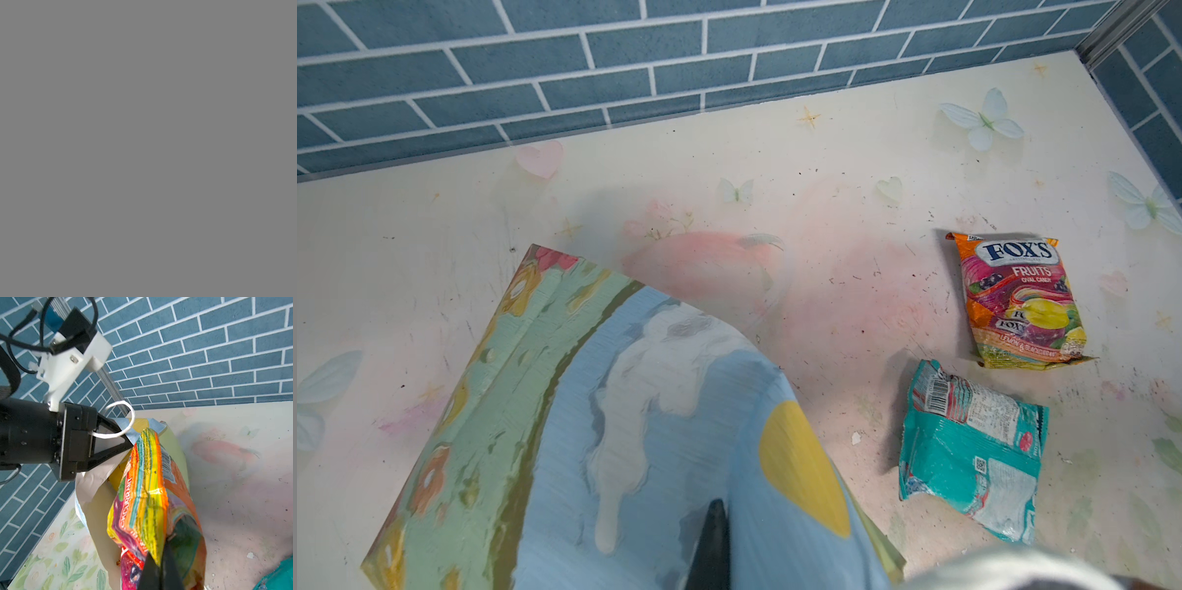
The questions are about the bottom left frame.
**Question:** What's the distance from my viewpoint to the multicolour packet near (147, 498), in centimetres? Answer in JSON.
**Answer:** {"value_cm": 8.8}

**Question:** How far is pixel (253, 369) from me, looking through this camera, in centimetres? Answer in JSON.
**Answer:** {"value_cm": 46.8}

**Question:** So how much further back is pixel (5, 319) than pixel (165, 543), then, in centimetres? Answer in JSON.
**Answer:** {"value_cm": 43.6}

